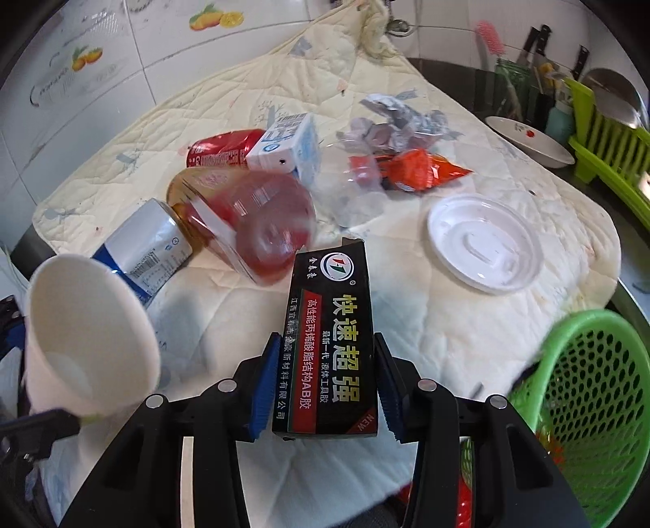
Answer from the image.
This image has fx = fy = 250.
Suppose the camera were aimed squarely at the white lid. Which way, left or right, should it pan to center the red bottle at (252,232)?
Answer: Left
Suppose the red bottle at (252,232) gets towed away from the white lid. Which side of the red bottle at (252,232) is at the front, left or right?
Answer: Left
